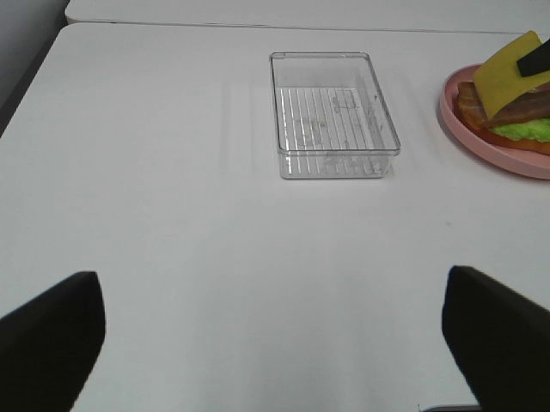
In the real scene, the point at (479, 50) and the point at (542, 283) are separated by 40.9 cm, point to point.
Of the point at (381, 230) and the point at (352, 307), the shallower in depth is the point at (352, 307).
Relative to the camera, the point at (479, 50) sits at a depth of 66.8 cm.
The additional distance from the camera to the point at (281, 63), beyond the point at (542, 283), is 16.6 cm.
